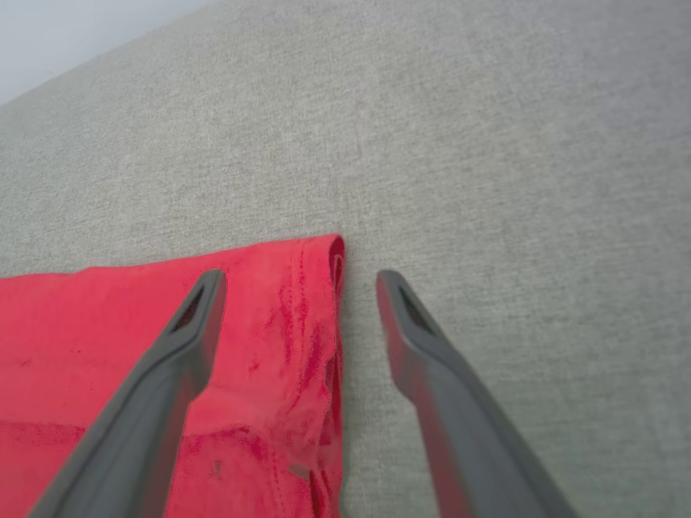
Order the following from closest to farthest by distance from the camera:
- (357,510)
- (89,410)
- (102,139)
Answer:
(357,510) < (89,410) < (102,139)

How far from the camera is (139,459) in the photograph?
0.058m

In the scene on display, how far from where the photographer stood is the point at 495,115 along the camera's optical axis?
0.187m

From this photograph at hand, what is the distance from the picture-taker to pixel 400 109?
0.202 meters

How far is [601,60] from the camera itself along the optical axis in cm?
18.8

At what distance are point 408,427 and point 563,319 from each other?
0.220 ft

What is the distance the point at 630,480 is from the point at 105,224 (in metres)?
0.269

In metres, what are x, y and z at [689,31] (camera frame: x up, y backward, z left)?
(0.103, -0.184, -0.155)

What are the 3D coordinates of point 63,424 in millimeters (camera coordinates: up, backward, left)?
(-82, -171, 138)

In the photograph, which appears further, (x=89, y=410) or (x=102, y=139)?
(x=102, y=139)

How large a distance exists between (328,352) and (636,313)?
10.7cm

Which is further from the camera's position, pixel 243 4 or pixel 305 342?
pixel 243 4

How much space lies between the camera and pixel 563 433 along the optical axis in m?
0.134

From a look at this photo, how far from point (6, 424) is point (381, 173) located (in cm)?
24.0

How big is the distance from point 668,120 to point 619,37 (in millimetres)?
53

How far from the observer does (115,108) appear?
11.20 inches

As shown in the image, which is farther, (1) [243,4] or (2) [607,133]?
(1) [243,4]

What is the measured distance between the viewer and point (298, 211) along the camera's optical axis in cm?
18.9

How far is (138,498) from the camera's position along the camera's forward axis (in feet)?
0.179

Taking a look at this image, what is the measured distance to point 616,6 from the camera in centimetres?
20.0

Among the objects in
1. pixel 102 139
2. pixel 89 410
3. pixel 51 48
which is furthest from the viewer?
pixel 51 48

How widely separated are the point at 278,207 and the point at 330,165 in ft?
0.111

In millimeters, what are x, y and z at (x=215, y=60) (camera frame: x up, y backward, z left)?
(147, -274, 96)
